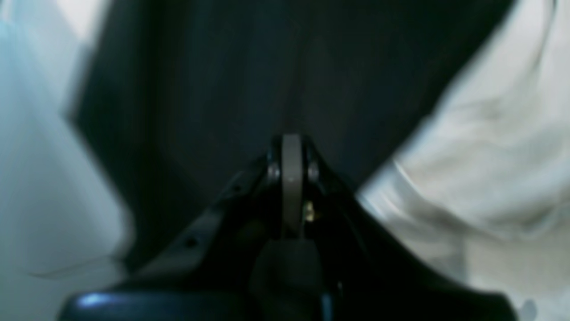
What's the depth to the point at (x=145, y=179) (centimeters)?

32 centimeters

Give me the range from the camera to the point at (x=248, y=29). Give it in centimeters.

22 centimeters

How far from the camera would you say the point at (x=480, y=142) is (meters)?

0.16 meters

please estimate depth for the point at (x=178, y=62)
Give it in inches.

11 inches

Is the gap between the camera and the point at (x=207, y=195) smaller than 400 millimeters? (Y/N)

Y

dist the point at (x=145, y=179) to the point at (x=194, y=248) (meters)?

0.31 meters

